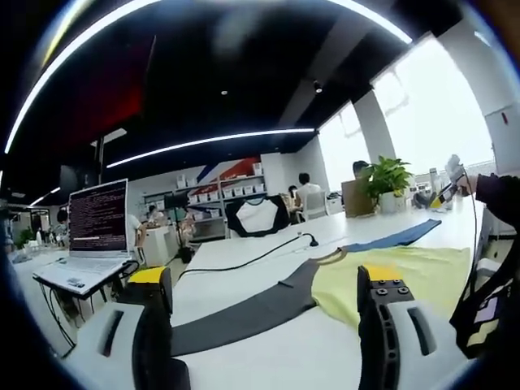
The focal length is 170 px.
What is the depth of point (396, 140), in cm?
208.1
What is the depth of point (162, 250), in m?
2.86
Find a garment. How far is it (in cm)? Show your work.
Location: (249, 219)
Opposite edges: (227, 221), (287, 213)
Span in the image = √((287 − 227)² + (221 − 213)²) = 61 px
Physical span ≈ 47.2 cm
Depth = focal length × physical span ÷ span in the image = 170 × 47.2 ÷ 61 = 131.5 cm
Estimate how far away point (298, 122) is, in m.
3.99
